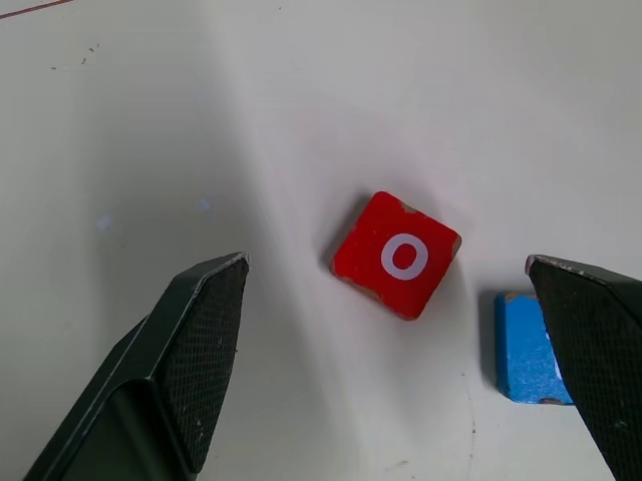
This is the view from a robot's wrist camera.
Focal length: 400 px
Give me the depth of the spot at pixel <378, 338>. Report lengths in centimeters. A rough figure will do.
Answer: 14 cm
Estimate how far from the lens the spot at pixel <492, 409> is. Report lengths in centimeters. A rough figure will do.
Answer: 14 cm
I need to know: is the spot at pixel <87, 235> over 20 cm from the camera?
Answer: no
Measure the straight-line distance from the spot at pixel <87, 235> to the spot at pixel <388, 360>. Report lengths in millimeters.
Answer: 125 mm
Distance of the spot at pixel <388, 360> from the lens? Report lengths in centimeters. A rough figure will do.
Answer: 14 cm
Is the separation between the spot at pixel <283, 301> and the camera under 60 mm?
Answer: no
